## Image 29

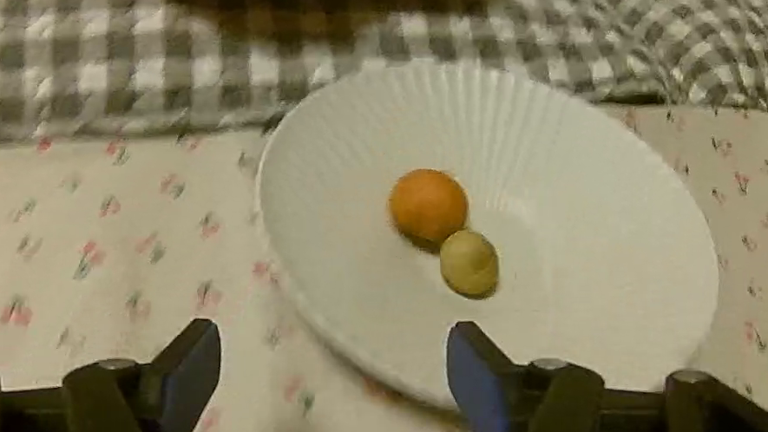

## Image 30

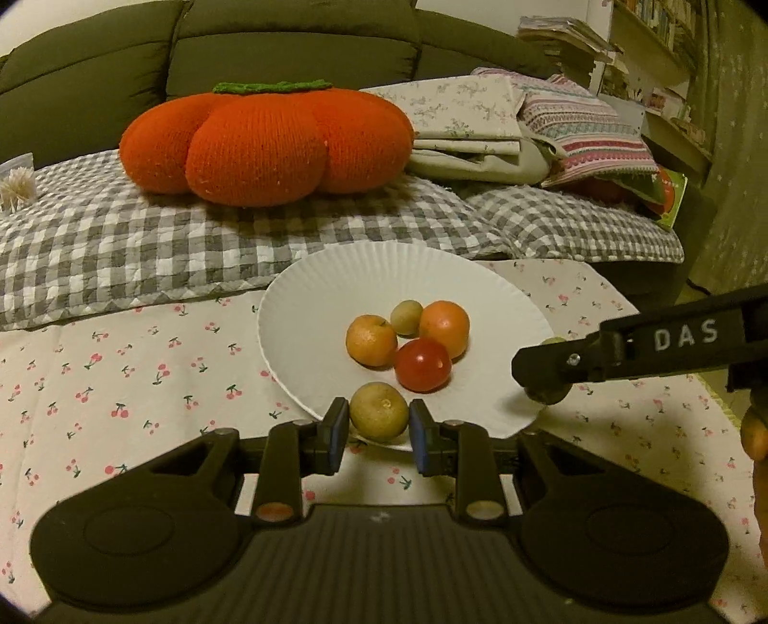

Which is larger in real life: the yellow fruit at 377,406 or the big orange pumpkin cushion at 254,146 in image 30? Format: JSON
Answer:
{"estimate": "big orange pumpkin cushion"}
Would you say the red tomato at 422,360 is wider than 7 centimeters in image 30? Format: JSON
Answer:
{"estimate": false}
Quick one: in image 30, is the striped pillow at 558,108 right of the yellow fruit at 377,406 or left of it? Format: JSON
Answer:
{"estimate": "right"}
